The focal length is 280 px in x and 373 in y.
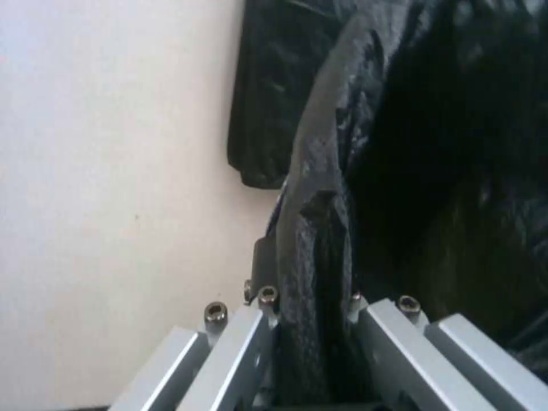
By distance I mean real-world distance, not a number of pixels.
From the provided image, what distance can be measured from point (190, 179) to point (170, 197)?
0.034m

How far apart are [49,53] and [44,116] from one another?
0.055m

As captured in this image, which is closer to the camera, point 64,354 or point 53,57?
point 53,57

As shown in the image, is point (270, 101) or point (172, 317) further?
point (172, 317)

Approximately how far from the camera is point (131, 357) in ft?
1.502

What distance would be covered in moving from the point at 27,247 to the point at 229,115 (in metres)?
0.294

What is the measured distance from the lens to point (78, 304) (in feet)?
1.330

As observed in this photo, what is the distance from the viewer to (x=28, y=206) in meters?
0.344

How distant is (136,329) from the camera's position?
44.4 cm

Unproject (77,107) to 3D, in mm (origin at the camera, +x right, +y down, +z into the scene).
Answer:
(-230, -89, 323)

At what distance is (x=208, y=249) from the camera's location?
0.435m

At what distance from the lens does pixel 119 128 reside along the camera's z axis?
0.343 metres

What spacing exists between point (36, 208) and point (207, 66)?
25.5 centimetres

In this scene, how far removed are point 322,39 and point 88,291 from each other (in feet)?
1.375

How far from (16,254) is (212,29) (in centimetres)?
33.5

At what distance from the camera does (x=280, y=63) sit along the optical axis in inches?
13.34

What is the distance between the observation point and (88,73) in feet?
1.029

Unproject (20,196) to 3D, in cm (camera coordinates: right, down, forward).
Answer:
(-31.2, -1.1, 33.8)

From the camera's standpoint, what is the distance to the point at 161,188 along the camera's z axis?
383 mm

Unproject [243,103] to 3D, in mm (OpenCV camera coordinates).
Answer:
(-38, -100, 350)

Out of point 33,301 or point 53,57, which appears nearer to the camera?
point 53,57
